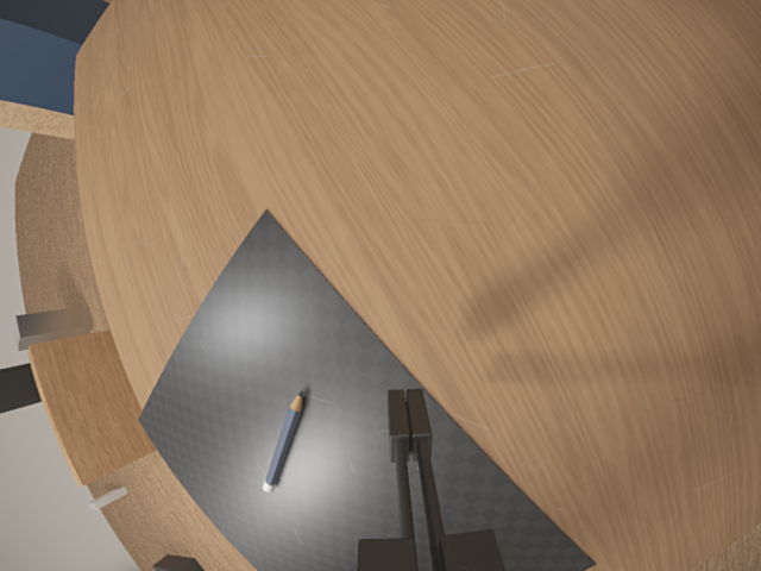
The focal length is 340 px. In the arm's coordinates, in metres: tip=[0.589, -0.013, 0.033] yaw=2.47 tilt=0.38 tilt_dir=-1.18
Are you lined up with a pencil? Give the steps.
Pencil: at (283, 443)
Going straight down, the gripper lands at: (422, 376)
Gap right in the picture ≈ -0.092 m
Gap up in the picture ≈ -0.056 m
Picture right, in the arm's axes = (cos(yaw), sin(yaw)) = (cos(2.47), sin(2.47)) = (-0.783, 0.622)
Picture up, in the arm's axes = (-sin(yaw), cos(yaw)) = (-0.622, -0.783)
Move = gap right · picture right + gap up · picture up = -0.092 · (-0.783, 0.622) + (-0.056) · (-0.622, -0.783) = (0.107, -0.013) m
New position = tip + move = (0.589, -0.013) + (0.107, -0.013) = (0.696, -0.026) m
Distance to move = √(0.107² + (-0.013)²) = 0.108 m
Lined up (within 0.02 m)? 0.108 ≥ 0.02, so no
